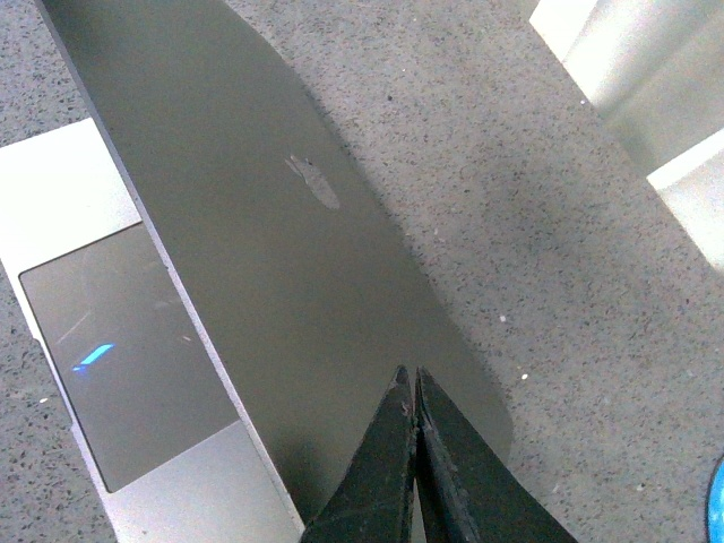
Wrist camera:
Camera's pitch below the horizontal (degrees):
68
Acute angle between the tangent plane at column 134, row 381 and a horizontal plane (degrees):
0
